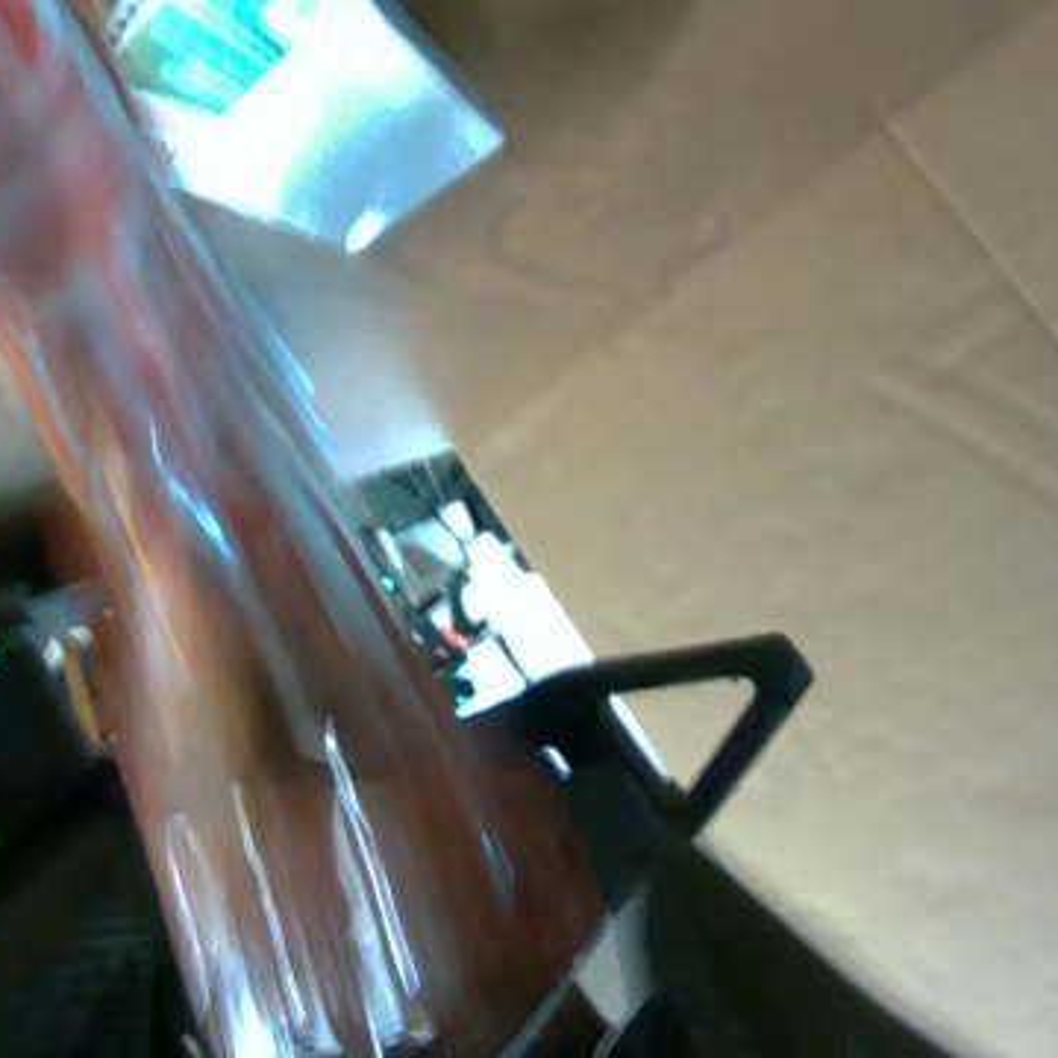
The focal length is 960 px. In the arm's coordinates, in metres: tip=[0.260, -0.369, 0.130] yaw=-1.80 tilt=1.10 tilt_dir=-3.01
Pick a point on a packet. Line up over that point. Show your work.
Packet: pixel (298, 119)
Where the gripper would land: left of the picture
Offset right in the picture: about 0.055 m
Offset up in the picture: about -0.072 m
Picture right, in the arm's axes = (cos(yaw), sin(yaw)) = (cos(-1.80), sin(-1.80)) = (-0.227, -0.974)
Picture up, in the arm's axes = (-sin(yaw), cos(yaw)) = (0.974, -0.227)
Move = offset right * picture right + offset up * picture up = 0.055 * (-0.227, -0.974) + (-0.072) * (0.974, -0.227) = (-0.083, -0.037) m
New position = tip + move = (0.260, -0.369) + (-0.083, -0.037) = (0.177, -0.406) m
Distance to move = sqrt((-0.083)^2 + (-0.037)^2) = 0.091 m
Lined up already (within 0.02 m)? 0.091 >= 0.02, so no
